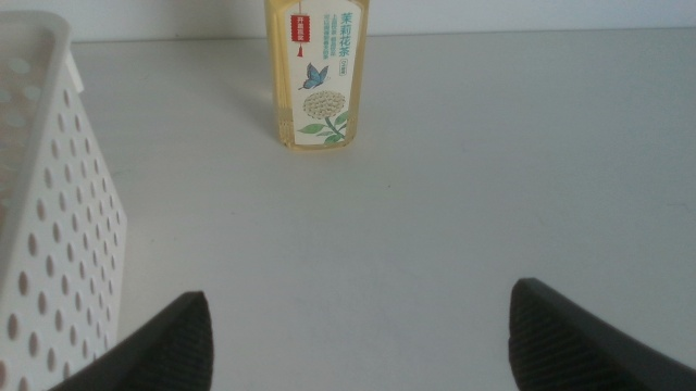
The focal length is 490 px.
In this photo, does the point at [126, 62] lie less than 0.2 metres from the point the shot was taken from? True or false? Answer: false
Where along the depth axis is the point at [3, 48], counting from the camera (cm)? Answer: Somewhere near 22.6 centimetres.
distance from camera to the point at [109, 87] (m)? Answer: Estimated at 0.399 metres.
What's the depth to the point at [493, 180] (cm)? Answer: It's roughly 36.4 centimetres from the lens.
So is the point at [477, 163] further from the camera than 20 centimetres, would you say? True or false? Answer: true
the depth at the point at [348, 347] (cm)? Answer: It's 28.0 centimetres away.
